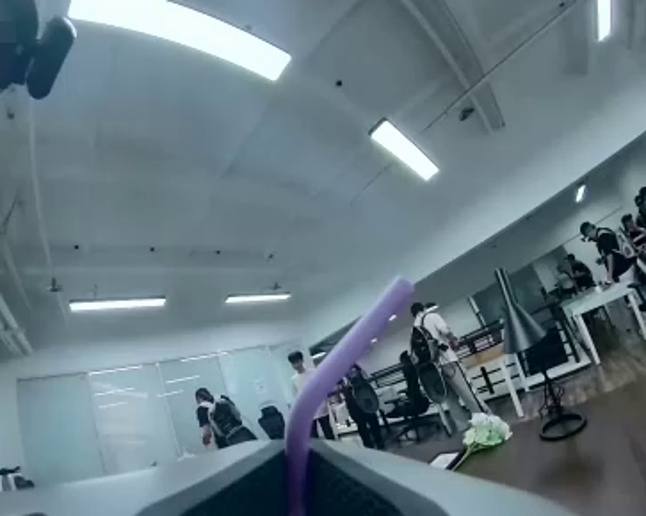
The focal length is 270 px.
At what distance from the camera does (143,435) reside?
300.1 centimetres

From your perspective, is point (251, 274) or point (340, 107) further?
point (251, 274)

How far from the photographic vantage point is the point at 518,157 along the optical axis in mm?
3378

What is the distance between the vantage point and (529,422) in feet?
2.279

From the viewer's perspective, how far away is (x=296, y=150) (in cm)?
330.7

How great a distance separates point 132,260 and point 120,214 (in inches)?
35.06

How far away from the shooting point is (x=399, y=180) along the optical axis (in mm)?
4331

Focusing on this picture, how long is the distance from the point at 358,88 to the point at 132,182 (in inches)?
104.74

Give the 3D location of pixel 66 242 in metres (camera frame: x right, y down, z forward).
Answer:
(-3.327, -0.367, 2.728)

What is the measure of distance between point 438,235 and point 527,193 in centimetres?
144.2

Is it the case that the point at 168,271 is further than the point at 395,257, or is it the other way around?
the point at 395,257

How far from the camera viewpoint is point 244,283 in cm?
520.5

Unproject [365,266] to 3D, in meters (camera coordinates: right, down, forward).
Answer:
(0.804, 0.140, 5.076)

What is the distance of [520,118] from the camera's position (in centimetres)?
332.9

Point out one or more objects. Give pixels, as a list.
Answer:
- purple straw (323,381)

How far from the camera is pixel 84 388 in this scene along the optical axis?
286.2 cm

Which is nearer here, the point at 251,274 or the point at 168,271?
the point at 168,271

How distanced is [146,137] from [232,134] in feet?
2.886
